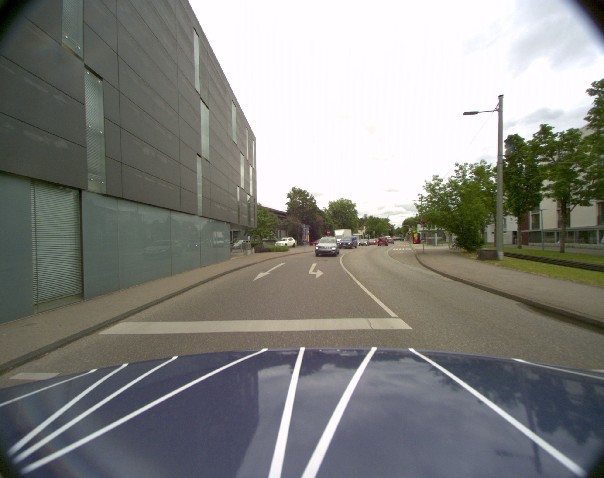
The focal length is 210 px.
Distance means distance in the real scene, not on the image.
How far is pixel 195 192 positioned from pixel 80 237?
19.3 ft

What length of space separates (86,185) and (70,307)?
119 inches

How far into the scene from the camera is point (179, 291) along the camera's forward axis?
670 cm

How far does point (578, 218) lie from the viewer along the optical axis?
80.3 feet

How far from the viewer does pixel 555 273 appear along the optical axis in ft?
29.4

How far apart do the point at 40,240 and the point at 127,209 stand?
7.81ft

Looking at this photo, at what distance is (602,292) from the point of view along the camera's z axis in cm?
593

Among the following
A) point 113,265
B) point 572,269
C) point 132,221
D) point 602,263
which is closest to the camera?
point 113,265

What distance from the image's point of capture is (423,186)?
1734 cm

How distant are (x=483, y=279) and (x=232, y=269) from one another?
35.8 ft

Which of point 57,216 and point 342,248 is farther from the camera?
point 342,248

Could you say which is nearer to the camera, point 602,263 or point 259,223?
point 602,263

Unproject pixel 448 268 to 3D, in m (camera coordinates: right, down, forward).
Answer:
(7.30, 1.36, 10.66)

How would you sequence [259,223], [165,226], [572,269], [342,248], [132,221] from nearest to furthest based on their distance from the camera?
[132,221]
[165,226]
[572,269]
[259,223]
[342,248]

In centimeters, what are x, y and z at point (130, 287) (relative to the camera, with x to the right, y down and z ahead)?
(-558, 149, 684)

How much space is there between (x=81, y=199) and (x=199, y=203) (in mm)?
5947

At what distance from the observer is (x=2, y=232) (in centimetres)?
400

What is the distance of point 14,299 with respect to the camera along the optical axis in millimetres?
4140

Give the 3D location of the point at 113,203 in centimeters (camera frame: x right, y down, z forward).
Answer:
(-565, -111, 633)

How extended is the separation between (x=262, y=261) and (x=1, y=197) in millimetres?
10703

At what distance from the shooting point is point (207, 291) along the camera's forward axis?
691 cm

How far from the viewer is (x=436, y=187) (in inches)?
661

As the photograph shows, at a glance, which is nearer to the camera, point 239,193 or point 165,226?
point 165,226
